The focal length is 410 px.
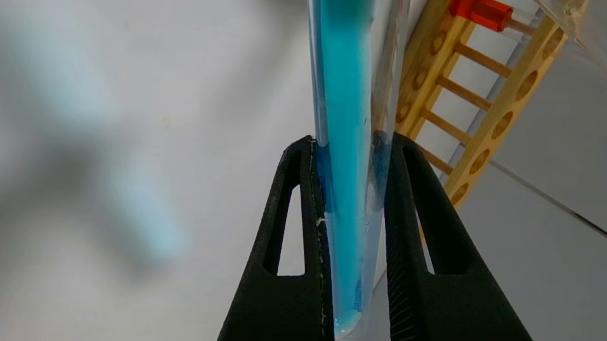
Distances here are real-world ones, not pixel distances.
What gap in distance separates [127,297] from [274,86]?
160 mm

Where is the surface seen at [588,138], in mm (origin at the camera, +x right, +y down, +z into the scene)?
(291, -33, 408)

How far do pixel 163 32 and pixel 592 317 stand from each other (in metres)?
0.487

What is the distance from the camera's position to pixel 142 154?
20.7 centimetres

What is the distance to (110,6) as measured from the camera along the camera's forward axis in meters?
0.157

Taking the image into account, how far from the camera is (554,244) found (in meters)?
0.441

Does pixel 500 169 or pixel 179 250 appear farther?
pixel 500 169

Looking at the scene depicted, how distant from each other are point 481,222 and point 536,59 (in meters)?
0.293

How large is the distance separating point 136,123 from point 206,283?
0.526ft

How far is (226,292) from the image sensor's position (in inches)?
13.57

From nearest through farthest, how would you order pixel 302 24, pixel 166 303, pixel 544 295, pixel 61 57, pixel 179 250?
pixel 61 57 → pixel 302 24 → pixel 179 250 → pixel 166 303 → pixel 544 295

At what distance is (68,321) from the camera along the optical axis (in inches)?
9.35

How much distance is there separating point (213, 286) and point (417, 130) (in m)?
0.215

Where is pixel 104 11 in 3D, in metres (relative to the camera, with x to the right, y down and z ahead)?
(-0.075, -0.060, 0.157)

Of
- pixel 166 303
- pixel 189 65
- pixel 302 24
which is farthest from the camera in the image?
pixel 166 303

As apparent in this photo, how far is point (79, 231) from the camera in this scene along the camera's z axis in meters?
0.207

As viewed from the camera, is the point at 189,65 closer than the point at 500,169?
Yes

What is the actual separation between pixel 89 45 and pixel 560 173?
450mm

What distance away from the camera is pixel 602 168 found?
1.322 ft

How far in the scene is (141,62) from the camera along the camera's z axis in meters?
0.179

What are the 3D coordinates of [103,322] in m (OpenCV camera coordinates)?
(-0.124, 0.094, 0.259)

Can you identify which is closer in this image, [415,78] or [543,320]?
[415,78]

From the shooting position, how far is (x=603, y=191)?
0.404 m
